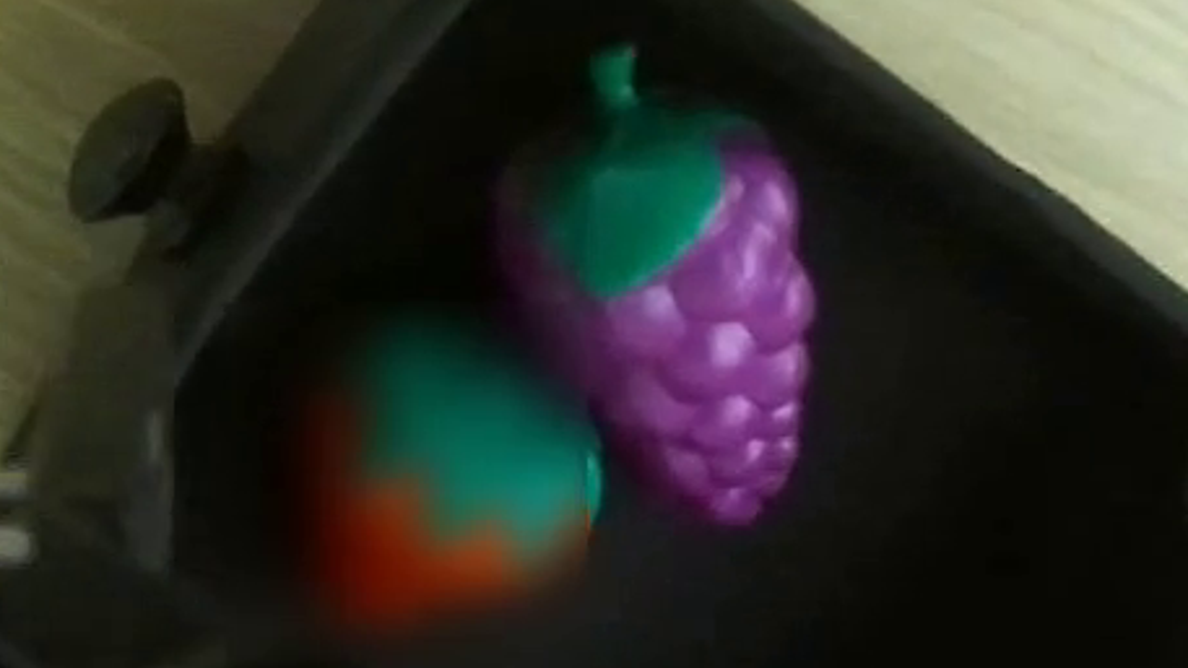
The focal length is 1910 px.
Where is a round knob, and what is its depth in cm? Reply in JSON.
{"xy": [139, 136], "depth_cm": 26.4}
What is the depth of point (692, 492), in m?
0.287
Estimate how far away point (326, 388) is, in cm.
27.8
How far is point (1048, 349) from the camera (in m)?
0.328
